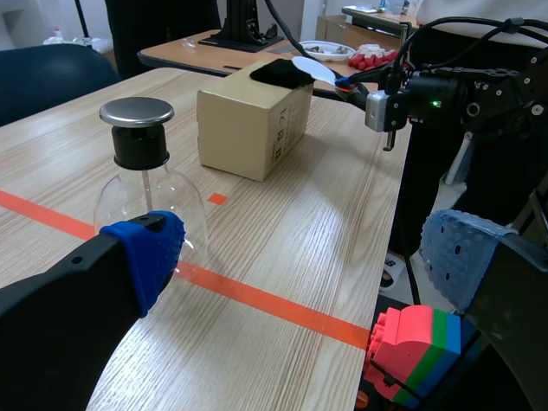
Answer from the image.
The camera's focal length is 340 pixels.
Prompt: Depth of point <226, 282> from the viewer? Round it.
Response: 32 centimetres.

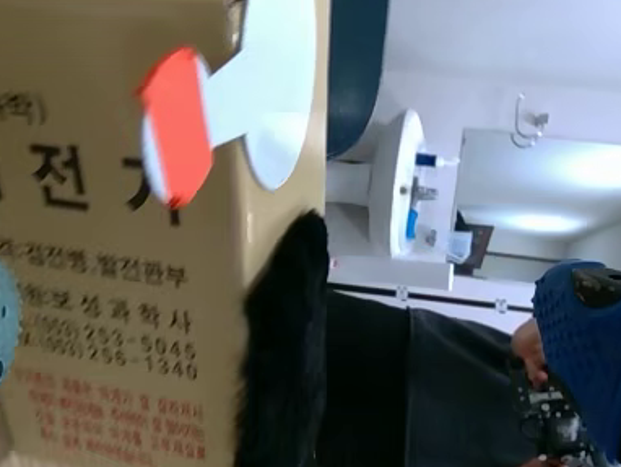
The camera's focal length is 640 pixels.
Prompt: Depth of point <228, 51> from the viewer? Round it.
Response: 15 centimetres.

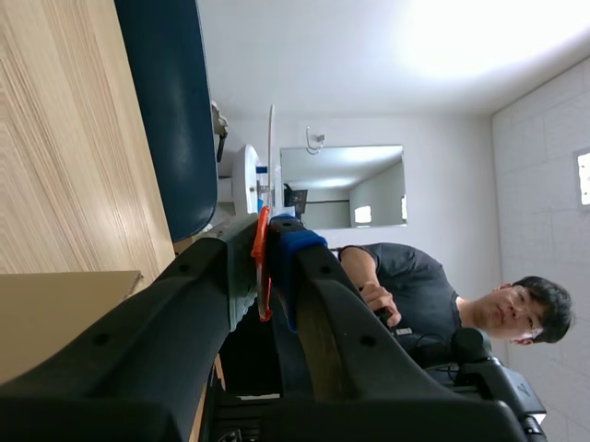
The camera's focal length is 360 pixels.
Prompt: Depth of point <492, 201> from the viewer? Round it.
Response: 290 centimetres.

